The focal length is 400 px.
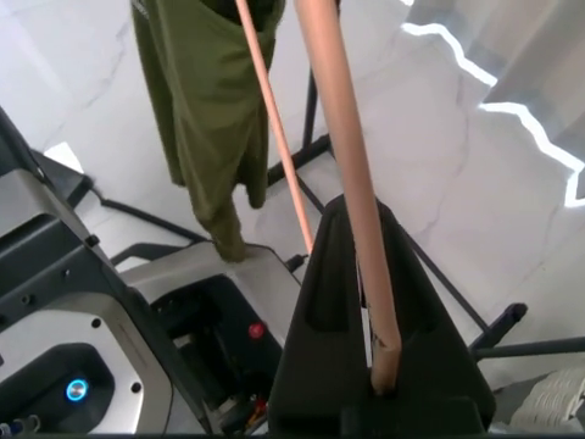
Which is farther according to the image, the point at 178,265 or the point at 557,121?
the point at 557,121

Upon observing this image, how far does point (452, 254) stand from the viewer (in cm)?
111.5

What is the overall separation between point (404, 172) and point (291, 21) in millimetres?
681

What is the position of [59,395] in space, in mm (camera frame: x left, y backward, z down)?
(185, -322, 140)

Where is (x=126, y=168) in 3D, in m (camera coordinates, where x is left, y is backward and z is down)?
(0.482, -1.178, -0.147)

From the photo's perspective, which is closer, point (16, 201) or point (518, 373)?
point (16, 201)

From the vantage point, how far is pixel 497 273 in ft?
3.595

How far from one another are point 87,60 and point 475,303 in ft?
4.650

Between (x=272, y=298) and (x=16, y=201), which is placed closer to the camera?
(x=16, y=201)

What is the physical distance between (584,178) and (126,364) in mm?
1366

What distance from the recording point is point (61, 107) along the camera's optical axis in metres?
1.245

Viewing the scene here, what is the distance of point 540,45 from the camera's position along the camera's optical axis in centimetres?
107.1

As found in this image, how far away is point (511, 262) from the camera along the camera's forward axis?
1.108 metres

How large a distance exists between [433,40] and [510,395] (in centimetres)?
118.5

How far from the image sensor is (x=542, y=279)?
1092 mm

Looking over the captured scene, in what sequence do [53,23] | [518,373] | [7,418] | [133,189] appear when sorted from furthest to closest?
1. [53,23]
2. [133,189]
3. [518,373]
4. [7,418]

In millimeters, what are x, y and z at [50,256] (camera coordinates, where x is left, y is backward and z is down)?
(209, -353, 32)

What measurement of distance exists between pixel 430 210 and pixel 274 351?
2.178 feet

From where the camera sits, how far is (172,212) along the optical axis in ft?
3.714

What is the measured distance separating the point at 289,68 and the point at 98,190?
0.711 meters

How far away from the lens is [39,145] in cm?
118.8

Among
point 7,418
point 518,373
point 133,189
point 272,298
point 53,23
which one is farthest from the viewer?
point 53,23

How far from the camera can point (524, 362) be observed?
3.286 ft
